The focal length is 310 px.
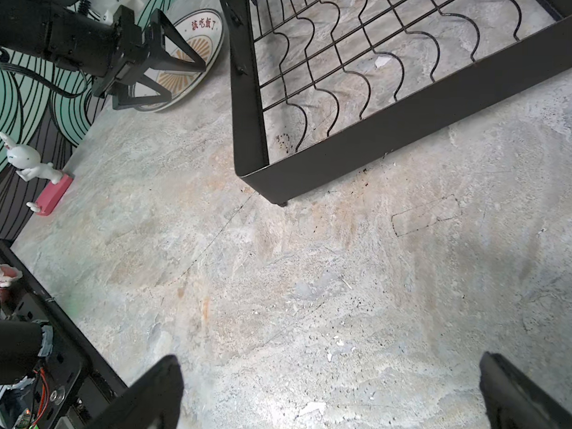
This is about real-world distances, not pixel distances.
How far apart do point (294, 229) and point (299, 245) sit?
0.054ft

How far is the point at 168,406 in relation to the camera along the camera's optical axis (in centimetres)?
9.8

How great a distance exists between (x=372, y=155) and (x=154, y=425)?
0.215m

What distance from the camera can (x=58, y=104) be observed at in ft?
2.105

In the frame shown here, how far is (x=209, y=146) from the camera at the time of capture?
42.2 cm

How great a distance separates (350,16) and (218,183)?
241 millimetres

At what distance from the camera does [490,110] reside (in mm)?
237

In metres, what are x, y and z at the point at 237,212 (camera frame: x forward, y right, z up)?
(0.353, -0.050, 0.003)

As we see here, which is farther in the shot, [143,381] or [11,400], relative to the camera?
[11,400]

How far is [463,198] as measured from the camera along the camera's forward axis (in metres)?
0.227

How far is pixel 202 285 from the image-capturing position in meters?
0.342

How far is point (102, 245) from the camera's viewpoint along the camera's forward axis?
18.40 inches

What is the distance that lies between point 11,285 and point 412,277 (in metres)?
0.595

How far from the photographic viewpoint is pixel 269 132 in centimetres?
36.1

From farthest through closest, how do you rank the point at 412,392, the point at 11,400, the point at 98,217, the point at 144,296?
1. the point at 98,217
2. the point at 11,400
3. the point at 144,296
4. the point at 412,392

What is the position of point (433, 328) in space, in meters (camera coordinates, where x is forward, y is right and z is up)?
(0.211, 0.105, -0.075)

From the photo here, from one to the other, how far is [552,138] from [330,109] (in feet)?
0.643

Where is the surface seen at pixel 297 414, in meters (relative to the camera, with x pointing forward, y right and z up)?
(0.244, 0.011, -0.141)

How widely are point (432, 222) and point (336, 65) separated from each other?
0.638 feet

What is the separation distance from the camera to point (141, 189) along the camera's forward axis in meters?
0.469

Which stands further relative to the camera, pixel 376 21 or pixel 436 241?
pixel 376 21

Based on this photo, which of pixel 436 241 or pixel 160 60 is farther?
pixel 160 60

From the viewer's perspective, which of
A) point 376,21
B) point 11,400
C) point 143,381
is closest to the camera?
point 143,381
